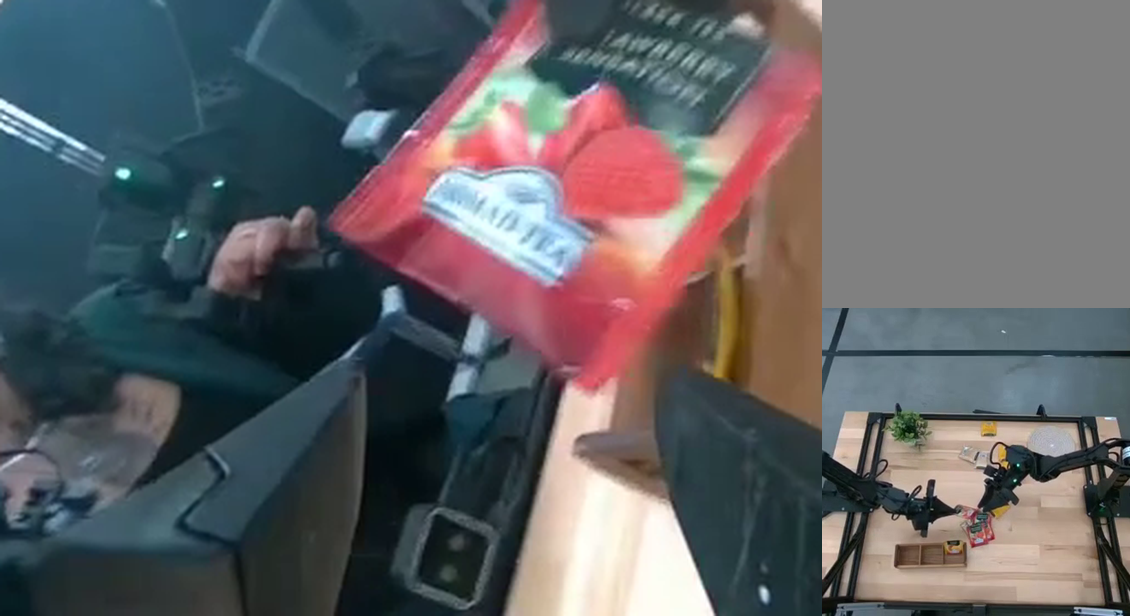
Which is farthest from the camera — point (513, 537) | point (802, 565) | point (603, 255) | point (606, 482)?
point (513, 537)

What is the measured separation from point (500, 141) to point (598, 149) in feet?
0.066

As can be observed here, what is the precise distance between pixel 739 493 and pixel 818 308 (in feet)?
0.787

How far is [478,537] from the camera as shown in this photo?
1.327 ft

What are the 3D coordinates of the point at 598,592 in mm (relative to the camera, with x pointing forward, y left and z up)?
(339, -89, -134)

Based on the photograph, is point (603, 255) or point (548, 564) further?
point (548, 564)

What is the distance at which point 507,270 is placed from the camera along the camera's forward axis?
0.443 feet

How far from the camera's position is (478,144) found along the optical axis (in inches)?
5.79

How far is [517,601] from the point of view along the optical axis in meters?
0.391

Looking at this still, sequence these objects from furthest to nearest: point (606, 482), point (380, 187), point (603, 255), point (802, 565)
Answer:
point (606, 482) → point (380, 187) → point (603, 255) → point (802, 565)

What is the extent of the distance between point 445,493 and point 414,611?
3.06 inches

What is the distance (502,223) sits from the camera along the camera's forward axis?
139 mm

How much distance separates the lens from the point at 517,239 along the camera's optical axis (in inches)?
5.37

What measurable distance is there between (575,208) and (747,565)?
2.88 inches

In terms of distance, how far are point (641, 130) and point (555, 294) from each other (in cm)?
3.7

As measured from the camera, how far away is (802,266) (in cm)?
28.4

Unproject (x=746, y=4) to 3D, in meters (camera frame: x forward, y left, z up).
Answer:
(0.351, -0.172, 0.156)

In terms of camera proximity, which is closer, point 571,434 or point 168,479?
point 168,479

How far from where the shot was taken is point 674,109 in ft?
0.445

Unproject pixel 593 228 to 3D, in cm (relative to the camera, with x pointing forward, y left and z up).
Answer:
(13.2, -3.4, 1.5)

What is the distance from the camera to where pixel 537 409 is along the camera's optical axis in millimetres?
453

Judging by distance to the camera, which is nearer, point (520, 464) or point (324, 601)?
point (324, 601)

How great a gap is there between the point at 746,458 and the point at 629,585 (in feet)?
0.902
